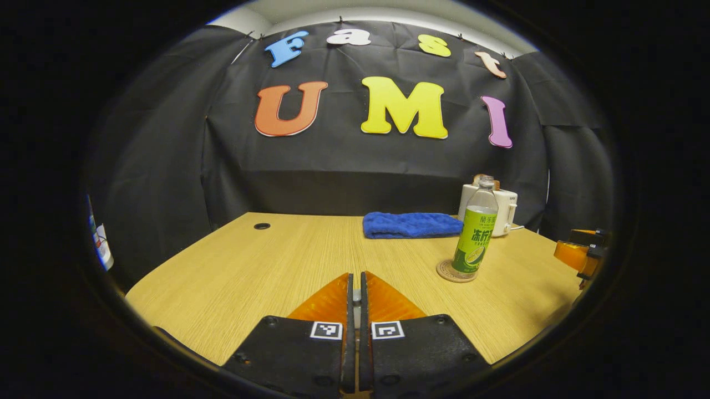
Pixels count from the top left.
**Estimate the camera's range to point (229, 139).
(A) 22.6 in (B) 5.2 in (C) 10.8 in**
A

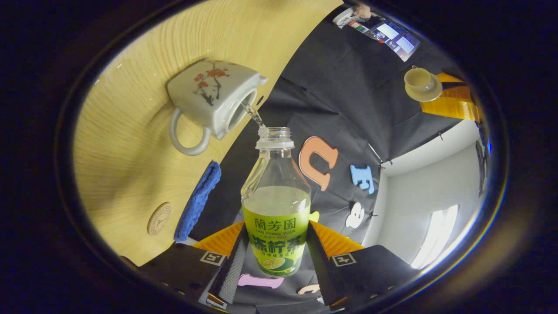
**Estimate the camera's range to point (222, 63).
(A) 48.5 in (B) 4.7 in (C) 10.3 in (D) 22.3 in**
B

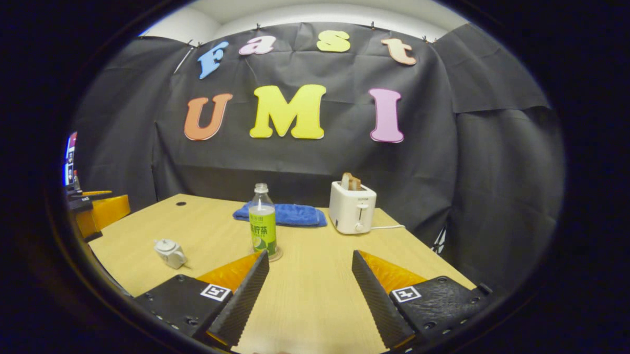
**Estimate the camera's range to point (331, 218).
(A) 56.0 in (B) 25.6 in (C) 122.7 in**
B

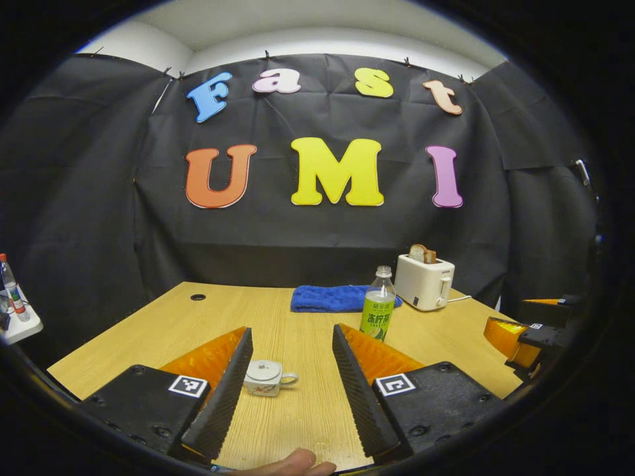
**Estimate the camera's range to point (280, 234).
(A) 16.4 in (B) 50.4 in (C) 28.7 in**
C

